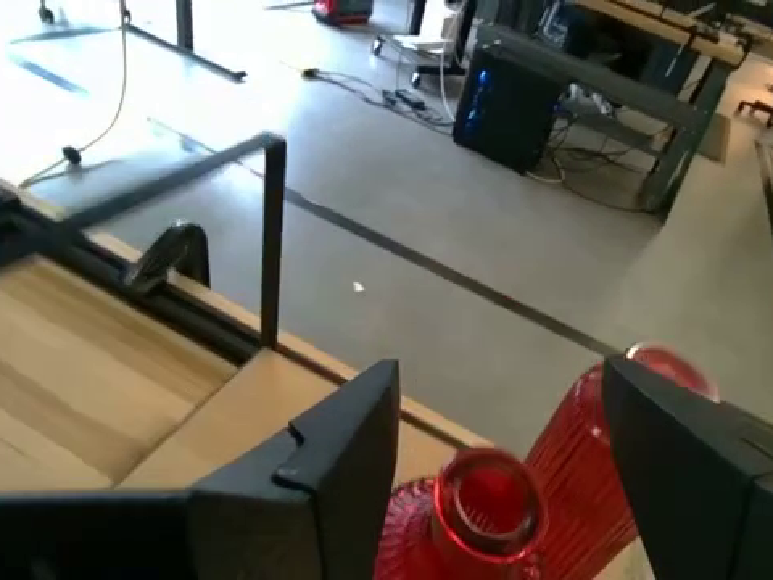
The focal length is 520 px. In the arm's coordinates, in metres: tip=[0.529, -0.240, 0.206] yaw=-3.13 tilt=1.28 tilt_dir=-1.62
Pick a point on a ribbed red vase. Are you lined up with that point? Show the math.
Ribbed red vase: pixel (466, 516)
Spot straight below the gripper: (477, 443)
Offset right in the picture: about -0.002 m
Offset up in the picture: about -0.016 m
Picture right, in the arm's axes = (cos(yaw), sin(yaw)) = (cos(-3.13), sin(-3.13)) = (-1.000, -0.012)
Picture up, in the arm's axes = (-sin(yaw), cos(yaw)) = (0.012, -1.000)
Move = offset right * picture right + offset up * picture up = -0.002 * (-1.000, -0.012) + (-0.016) * (0.012, -1.000) = (0.002, 0.016) m
Goal = tip + move = (0.529, -0.240) + (0.002, 0.016) = (0.531, -0.224) m
Distance to move = sqrt(0.002^2 + 0.016^2) = 0.016 m
Lined up (within 0.02 m)? 0.016 < 0.02, so yes
